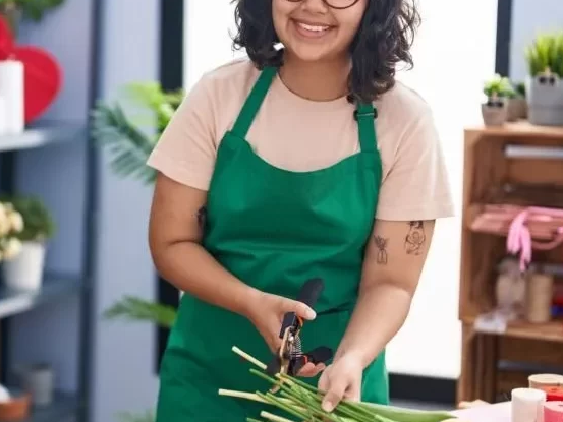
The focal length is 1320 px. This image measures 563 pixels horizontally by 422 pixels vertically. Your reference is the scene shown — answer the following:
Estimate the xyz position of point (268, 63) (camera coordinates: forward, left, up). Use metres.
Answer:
(2.32, 0.02, 0.26)

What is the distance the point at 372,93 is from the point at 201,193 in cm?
34

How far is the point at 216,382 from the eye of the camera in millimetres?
2352

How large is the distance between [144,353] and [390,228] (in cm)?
201

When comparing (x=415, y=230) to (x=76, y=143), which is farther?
(x=76, y=143)

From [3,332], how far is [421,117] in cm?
233

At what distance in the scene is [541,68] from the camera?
345 centimetres

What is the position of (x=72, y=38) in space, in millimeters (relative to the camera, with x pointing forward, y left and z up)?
(4030, 641, 532)

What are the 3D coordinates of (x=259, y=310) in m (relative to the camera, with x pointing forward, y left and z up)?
(2.14, 0.04, -0.16)

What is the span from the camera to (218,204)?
229 centimetres

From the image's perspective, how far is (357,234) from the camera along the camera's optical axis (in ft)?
7.54

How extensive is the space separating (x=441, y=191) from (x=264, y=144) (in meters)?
0.32

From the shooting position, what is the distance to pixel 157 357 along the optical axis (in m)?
4.15

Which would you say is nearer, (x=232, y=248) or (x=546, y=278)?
(x=232, y=248)

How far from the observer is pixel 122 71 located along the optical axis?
404cm

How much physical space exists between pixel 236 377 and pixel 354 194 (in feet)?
1.28

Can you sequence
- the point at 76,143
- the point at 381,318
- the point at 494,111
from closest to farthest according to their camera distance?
the point at 381,318, the point at 494,111, the point at 76,143

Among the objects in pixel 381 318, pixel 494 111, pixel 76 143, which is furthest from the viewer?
pixel 76 143

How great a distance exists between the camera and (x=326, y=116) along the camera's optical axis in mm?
2305

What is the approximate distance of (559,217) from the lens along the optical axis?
11.0 ft

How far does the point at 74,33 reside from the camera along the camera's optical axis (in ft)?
13.2

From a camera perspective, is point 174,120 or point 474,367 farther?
point 474,367

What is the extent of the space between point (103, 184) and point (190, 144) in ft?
6.09
